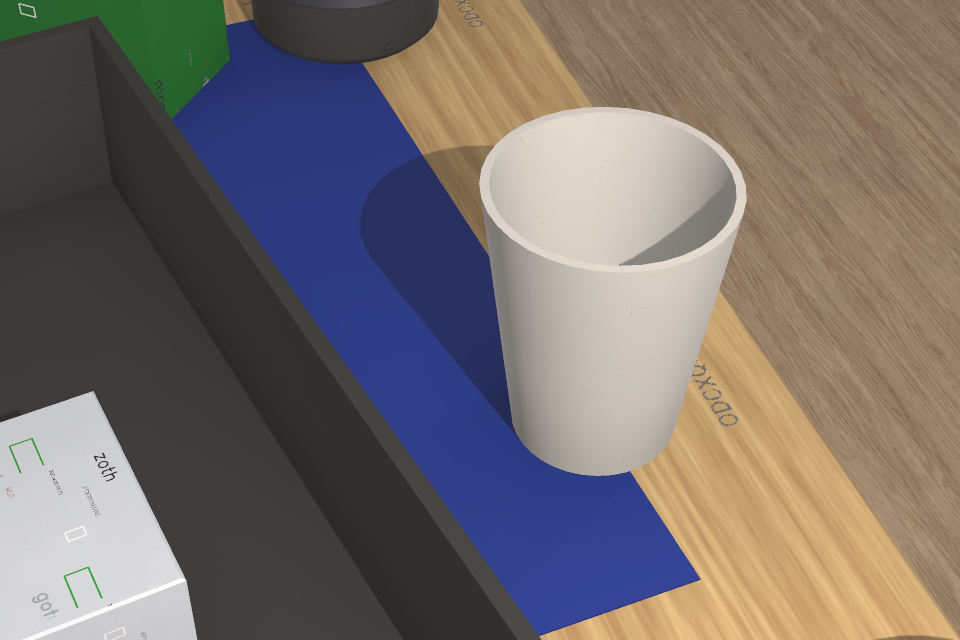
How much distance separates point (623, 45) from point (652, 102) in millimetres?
128

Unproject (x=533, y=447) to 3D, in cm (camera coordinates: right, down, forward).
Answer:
(1.8, 4.3, 53.7)

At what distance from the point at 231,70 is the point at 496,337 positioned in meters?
0.205

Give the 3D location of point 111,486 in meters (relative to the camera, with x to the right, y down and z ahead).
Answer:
(-0.099, 0.045, 0.429)

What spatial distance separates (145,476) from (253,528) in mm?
44

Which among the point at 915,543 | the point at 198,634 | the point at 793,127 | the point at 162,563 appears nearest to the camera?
the point at 162,563

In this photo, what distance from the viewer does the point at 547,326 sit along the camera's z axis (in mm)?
483

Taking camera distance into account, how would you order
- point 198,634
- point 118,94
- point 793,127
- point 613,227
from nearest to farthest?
point 198,634
point 613,227
point 118,94
point 793,127

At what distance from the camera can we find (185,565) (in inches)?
19.69

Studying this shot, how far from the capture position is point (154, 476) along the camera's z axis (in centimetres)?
52.7

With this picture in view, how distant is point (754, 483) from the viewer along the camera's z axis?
532 mm

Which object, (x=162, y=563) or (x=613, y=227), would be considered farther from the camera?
(x=613, y=227)

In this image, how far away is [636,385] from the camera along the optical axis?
49.8 centimetres

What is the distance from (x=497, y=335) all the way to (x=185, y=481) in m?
0.127

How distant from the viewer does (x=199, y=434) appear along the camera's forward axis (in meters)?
0.541

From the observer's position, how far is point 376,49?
27.66 inches

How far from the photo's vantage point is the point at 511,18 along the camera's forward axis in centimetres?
73.9

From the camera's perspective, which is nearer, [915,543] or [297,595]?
[297,595]

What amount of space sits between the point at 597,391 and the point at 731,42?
1626 mm

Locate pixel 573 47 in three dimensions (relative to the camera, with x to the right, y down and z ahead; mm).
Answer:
(119, -348, 2041)

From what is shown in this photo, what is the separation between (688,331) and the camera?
0.490 m

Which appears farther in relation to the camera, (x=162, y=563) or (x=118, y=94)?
(x=118, y=94)

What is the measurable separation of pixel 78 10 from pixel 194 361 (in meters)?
0.172
